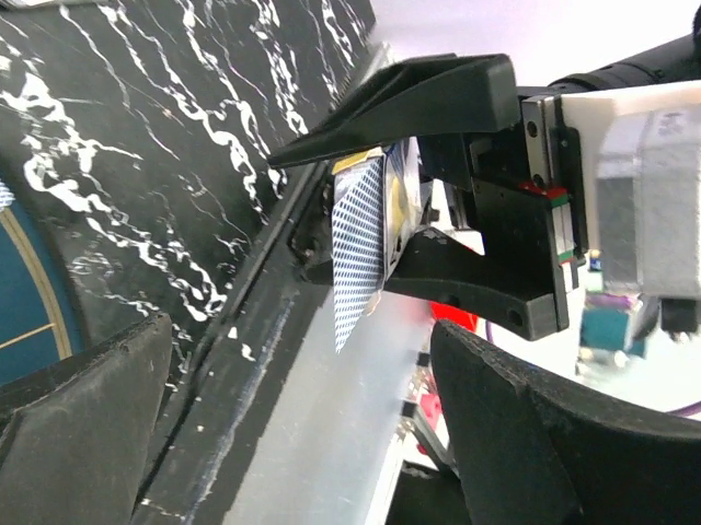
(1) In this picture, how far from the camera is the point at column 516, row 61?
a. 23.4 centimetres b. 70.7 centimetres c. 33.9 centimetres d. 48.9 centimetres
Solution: b
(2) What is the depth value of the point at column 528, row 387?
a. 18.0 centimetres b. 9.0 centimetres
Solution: b
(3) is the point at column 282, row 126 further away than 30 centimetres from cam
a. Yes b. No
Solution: a
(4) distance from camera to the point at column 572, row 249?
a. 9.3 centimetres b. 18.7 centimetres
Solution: b
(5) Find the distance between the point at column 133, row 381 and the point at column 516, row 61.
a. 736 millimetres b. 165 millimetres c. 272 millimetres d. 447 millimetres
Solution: a
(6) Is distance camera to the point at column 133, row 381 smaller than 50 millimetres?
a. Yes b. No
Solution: b
